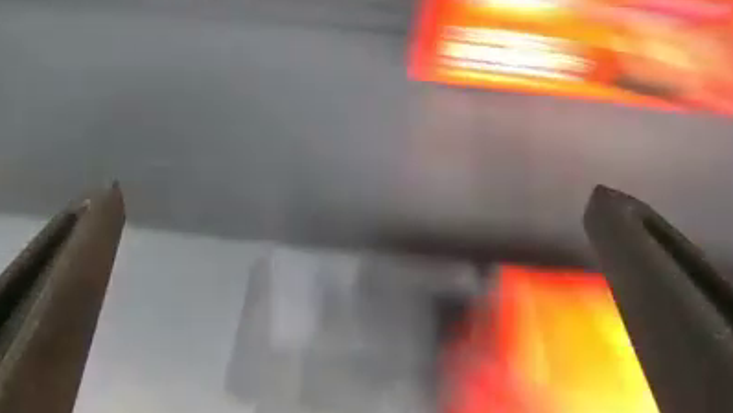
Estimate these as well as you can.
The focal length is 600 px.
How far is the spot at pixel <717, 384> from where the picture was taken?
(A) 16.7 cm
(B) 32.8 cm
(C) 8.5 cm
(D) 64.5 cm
(C) 8.5 cm

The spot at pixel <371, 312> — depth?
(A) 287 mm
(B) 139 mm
(A) 287 mm

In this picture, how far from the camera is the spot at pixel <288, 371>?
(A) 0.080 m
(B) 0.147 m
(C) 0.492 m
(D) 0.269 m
(D) 0.269 m

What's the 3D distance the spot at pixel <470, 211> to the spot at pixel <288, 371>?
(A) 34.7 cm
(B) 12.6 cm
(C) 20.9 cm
(B) 12.6 cm

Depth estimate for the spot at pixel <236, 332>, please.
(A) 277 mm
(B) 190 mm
(A) 277 mm

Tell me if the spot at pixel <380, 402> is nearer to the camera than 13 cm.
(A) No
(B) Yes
(A) No

